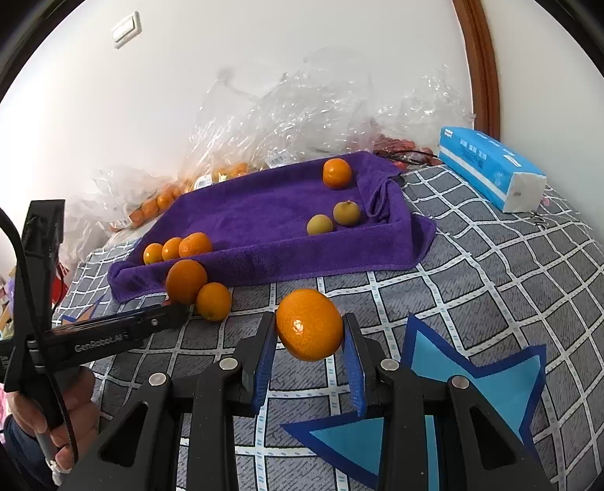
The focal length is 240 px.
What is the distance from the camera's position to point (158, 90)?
0.395 m

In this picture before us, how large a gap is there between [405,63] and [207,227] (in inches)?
20.21

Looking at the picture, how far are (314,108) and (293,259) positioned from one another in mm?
256

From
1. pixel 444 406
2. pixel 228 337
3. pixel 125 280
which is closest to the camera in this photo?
pixel 444 406

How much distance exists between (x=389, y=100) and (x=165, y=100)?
0.502 metres

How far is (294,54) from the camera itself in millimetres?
374

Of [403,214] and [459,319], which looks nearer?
[459,319]

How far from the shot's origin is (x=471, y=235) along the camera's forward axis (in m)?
0.182

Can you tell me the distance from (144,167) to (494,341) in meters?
0.724

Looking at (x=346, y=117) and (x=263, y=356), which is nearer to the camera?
(x=263, y=356)

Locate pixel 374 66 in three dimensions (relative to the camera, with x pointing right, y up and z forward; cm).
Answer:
(14.6, 37.9, 38.0)

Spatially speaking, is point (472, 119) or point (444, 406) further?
point (472, 119)

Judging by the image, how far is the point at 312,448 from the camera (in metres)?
0.089

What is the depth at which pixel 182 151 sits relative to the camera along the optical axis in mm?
491

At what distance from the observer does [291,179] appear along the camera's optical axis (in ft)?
1.172

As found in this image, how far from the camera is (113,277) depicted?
223 mm

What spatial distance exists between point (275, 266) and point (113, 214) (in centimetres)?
39.7

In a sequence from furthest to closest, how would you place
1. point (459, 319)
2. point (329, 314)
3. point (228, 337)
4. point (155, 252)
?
point (155, 252) → point (228, 337) → point (459, 319) → point (329, 314)

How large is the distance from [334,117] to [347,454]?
38.3 cm

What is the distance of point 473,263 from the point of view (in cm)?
15.4

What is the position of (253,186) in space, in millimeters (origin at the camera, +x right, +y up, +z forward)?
(-77, 94, 367)

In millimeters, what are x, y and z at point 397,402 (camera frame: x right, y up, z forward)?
(28, -46, 55)

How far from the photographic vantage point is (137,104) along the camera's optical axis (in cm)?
40.7
